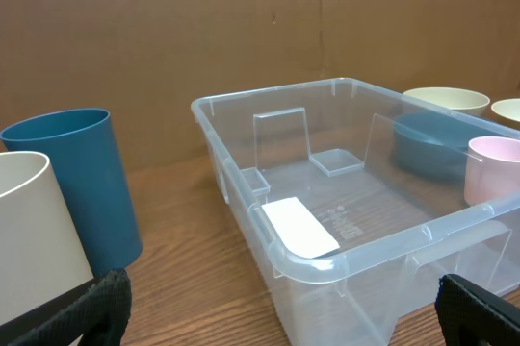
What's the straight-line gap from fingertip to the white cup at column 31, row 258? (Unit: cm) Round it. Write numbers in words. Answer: Twenty centimetres
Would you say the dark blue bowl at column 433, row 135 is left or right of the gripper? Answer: Right
